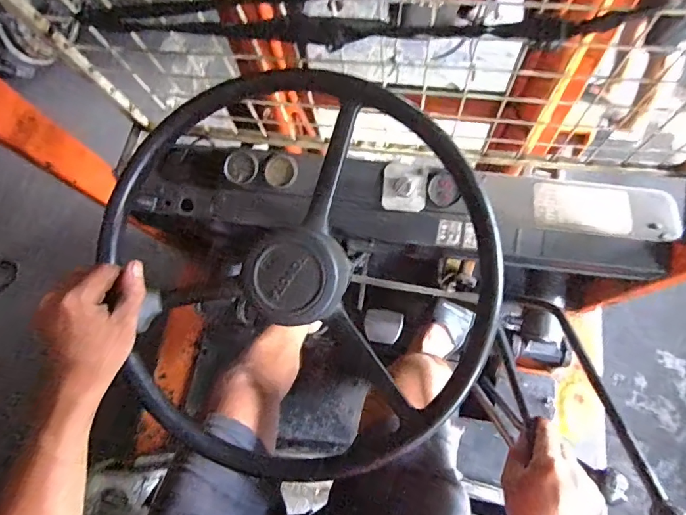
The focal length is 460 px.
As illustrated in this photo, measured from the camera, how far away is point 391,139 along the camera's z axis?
71.8cm

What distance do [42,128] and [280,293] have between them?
403 millimetres

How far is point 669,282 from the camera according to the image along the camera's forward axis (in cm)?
70.9

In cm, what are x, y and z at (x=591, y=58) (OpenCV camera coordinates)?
(38.5, -30.7, 71.5)

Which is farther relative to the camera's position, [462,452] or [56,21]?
[462,452]

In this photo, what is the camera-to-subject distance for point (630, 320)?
1.893m

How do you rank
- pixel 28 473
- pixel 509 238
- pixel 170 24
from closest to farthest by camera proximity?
pixel 28 473 → pixel 170 24 → pixel 509 238

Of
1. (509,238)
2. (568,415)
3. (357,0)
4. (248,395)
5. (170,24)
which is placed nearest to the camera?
(357,0)

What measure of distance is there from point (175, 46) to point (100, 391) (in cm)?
40.6

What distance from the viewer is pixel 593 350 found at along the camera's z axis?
41.24 inches

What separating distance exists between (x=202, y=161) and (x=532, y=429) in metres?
0.627

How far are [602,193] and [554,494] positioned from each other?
19.79 inches

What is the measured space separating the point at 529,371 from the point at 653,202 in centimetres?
48.1

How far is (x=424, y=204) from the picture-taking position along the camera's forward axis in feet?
2.401

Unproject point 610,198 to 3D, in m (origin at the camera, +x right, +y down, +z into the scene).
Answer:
(0.427, -0.095, 0.737)

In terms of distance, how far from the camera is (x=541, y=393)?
1023mm

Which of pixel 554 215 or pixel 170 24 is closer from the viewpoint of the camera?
pixel 170 24

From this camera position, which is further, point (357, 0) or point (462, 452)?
point (462, 452)

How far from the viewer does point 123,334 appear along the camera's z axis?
15.72 inches

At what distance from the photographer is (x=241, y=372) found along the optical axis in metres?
0.681

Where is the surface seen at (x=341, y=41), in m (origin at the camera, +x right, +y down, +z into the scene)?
(-0.002, -0.230, 0.491)

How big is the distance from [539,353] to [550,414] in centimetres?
15.6

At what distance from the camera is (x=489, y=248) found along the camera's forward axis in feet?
1.429
